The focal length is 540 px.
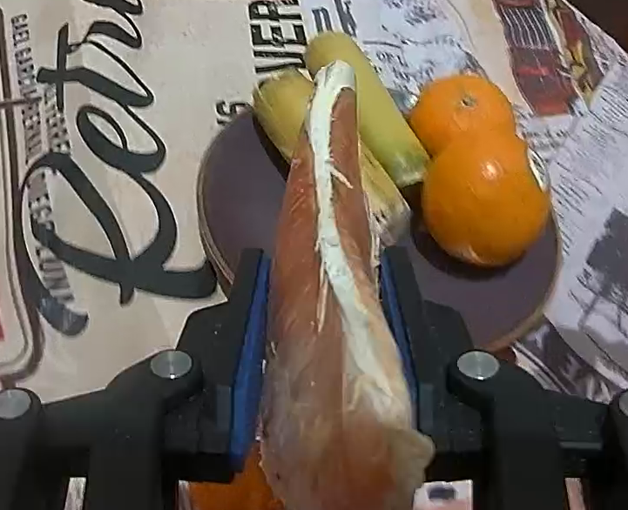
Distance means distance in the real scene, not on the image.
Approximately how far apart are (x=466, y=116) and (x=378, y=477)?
24.2cm

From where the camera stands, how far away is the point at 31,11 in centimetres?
33.1

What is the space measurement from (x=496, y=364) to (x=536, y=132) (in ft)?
1.004

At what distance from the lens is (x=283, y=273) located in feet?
0.335

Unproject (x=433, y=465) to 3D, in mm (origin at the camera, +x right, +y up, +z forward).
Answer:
(17, -33, 76)

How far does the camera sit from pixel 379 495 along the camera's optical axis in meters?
0.078

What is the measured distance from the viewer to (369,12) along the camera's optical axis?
0.387m

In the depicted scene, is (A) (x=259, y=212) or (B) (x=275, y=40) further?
(B) (x=275, y=40)

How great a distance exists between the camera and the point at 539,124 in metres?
0.348

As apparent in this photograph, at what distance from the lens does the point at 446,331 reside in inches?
3.73

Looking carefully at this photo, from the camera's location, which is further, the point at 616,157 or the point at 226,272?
the point at 616,157

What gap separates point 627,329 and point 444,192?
140 mm

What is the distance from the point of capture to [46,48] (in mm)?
319

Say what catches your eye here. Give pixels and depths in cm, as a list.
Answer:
- long bread roll (335, 306): 8.5 cm

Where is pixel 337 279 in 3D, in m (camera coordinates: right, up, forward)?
(0.004, -0.004, 0.088)

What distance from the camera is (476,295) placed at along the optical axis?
264 millimetres

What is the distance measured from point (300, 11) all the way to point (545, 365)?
1.038 feet

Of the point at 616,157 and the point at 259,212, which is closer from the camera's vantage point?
the point at 259,212
